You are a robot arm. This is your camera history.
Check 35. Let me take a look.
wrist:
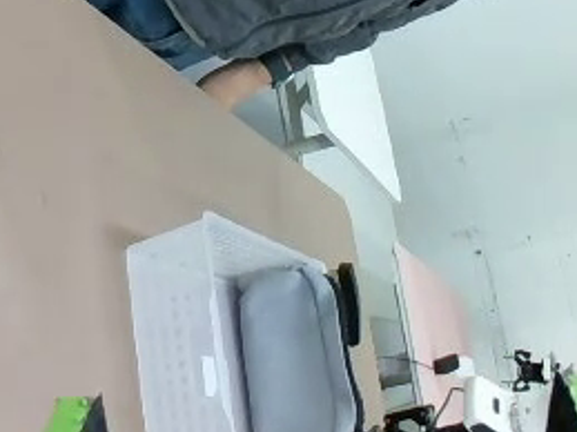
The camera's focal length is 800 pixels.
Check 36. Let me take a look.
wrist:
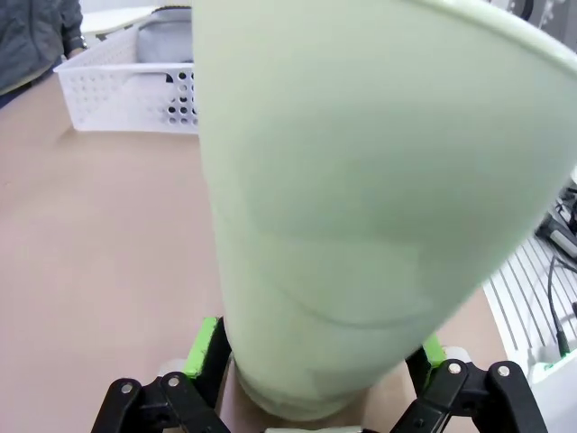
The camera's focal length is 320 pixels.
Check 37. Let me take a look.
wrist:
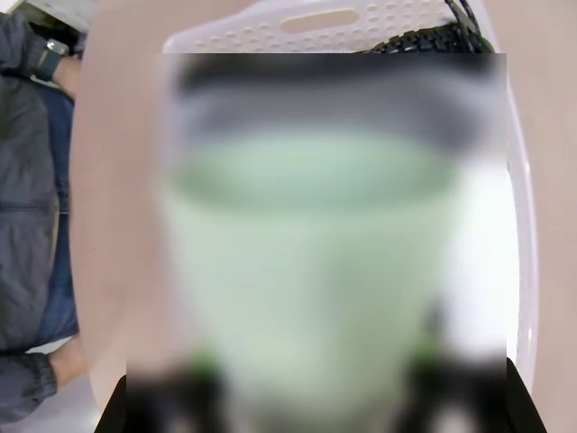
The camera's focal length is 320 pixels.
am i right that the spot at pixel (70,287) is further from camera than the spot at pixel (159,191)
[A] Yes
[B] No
A
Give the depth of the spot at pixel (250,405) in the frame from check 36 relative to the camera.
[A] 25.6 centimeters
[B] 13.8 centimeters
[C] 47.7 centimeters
B
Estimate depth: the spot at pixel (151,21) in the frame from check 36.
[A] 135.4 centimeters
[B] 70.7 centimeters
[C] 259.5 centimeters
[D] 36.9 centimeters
D
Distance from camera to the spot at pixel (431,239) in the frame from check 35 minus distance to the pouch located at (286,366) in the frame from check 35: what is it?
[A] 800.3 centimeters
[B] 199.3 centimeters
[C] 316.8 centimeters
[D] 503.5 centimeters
C
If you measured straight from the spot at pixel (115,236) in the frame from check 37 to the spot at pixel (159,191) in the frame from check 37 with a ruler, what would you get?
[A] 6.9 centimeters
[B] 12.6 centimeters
A
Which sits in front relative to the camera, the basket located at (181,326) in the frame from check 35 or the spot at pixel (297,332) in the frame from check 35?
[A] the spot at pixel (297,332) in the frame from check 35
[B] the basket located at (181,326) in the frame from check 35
B
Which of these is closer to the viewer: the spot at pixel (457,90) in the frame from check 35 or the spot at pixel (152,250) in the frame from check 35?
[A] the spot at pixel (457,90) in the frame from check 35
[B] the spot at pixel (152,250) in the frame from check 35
B
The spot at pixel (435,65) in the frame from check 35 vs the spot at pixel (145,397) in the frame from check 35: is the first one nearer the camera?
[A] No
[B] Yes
A
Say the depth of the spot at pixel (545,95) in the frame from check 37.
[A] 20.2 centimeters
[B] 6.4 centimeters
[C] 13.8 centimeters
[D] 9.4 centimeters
A
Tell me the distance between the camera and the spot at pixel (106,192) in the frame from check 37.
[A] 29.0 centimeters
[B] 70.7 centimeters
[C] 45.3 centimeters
A
